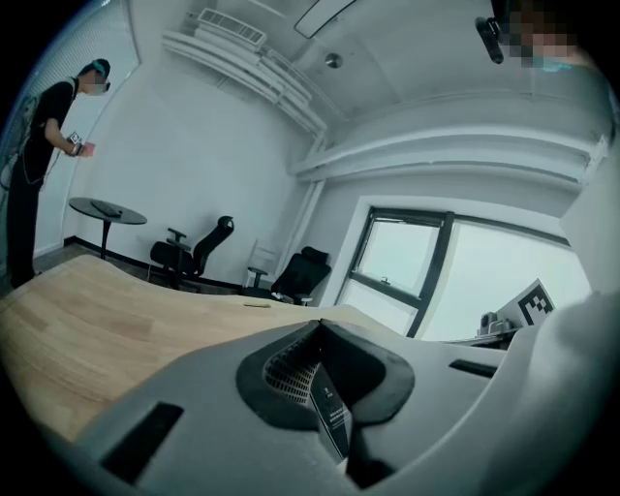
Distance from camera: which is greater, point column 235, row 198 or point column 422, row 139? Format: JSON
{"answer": "point column 235, row 198"}
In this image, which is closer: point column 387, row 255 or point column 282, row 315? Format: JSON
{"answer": "point column 282, row 315"}
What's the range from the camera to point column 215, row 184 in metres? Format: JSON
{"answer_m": 1.56}
